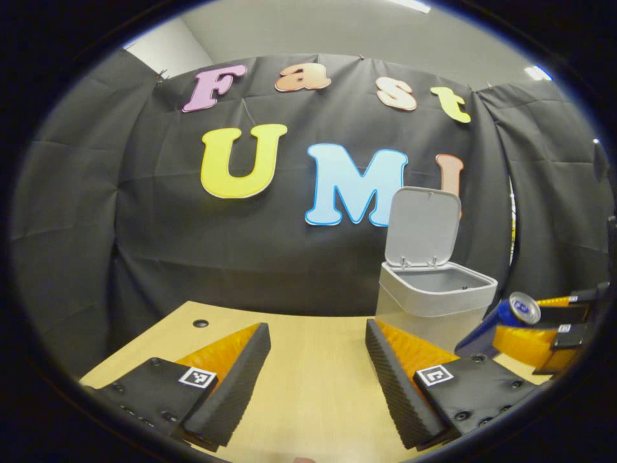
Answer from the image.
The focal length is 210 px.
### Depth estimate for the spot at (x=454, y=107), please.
Approx. 0.705 m.

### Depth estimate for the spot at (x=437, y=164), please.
Approx. 0.736 m.

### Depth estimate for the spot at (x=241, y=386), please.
Approx. 0.072 m.

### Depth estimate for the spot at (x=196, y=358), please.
Approx. 0.080 m.

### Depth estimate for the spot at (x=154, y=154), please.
Approx. 0.718 m.

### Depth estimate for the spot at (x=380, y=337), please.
Approx. 0.110 m.

